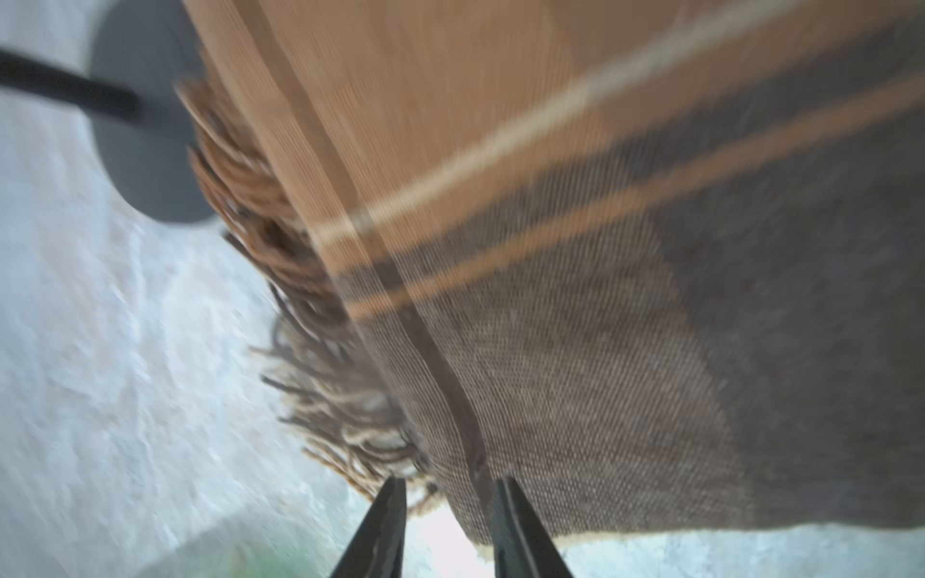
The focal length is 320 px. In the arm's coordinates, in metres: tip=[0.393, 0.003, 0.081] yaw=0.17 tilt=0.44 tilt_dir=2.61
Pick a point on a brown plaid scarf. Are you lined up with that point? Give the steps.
Brown plaid scarf: at (605, 197)
Going straight down, the gripper lands at: (493, 402)
Offset right in the picture ≈ 0.037 m
Offset up in the picture ≈ 0.078 m
Picture right, in the arm's axes = (cos(yaw), sin(yaw)) = (cos(0.17), sin(0.17)) = (0.986, 0.169)
Picture up, in the arm's axes = (-sin(yaw), cos(yaw)) = (-0.169, 0.986)
Move = offset right × picture right + offset up × picture up = 0.037 × (0.986, 0.169) + 0.078 × (-0.169, 0.986) = (0.023, 0.083) m
Target = tip + move = (0.393, 0.003) + (0.023, 0.083) = (0.416, 0.086) m
Length of the move = √(0.023² + 0.083²) = 0.086 m
Lined up (within 0.02 m)? 0.086 ≥ 0.02, so no
